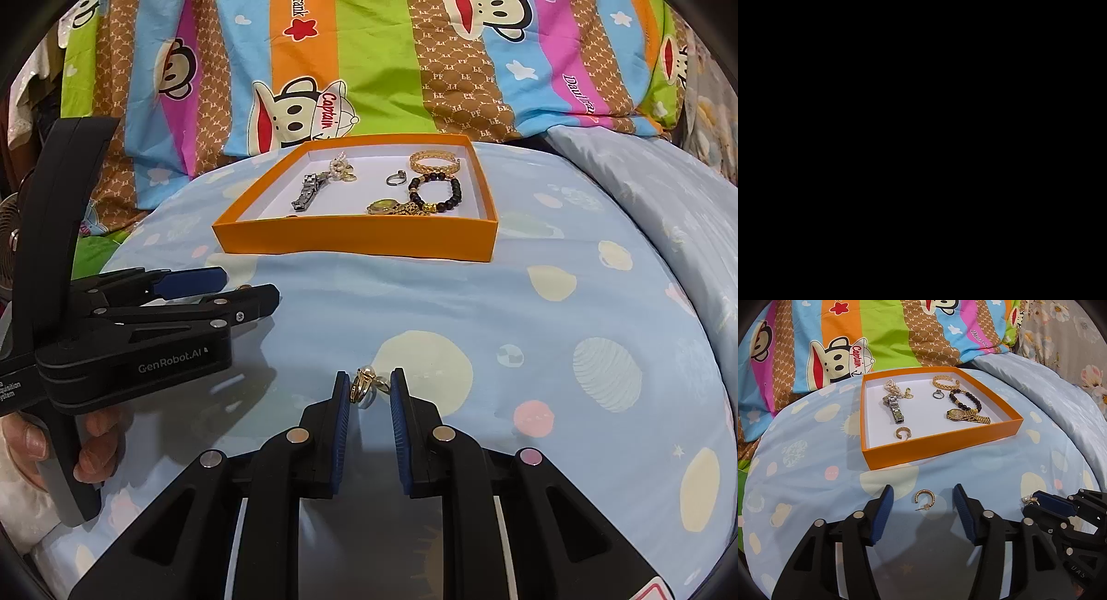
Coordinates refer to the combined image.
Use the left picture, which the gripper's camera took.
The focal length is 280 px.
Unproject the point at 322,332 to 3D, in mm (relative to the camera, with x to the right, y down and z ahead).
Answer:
(-27, 12, 154)

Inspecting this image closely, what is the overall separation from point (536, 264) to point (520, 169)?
0.600ft

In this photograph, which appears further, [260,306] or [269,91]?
[269,91]

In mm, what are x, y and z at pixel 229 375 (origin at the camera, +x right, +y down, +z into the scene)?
(-78, 36, 142)

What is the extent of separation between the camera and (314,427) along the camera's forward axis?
0.273ft

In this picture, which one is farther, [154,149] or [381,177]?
[154,149]

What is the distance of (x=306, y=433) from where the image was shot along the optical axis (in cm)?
7.7

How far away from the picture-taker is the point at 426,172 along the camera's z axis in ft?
0.887

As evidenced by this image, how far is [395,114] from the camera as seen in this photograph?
0.422 metres

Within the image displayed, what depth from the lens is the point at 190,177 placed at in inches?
20.46

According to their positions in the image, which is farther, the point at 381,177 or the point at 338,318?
the point at 381,177

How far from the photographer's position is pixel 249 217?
0.237 metres

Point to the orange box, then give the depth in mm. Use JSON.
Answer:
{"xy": [355, 237], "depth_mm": 180}

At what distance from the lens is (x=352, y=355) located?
142 mm

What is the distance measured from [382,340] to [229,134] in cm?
56.9

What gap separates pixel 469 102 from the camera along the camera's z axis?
0.354 metres

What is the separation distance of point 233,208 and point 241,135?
375 mm

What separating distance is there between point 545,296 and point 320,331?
0.439ft
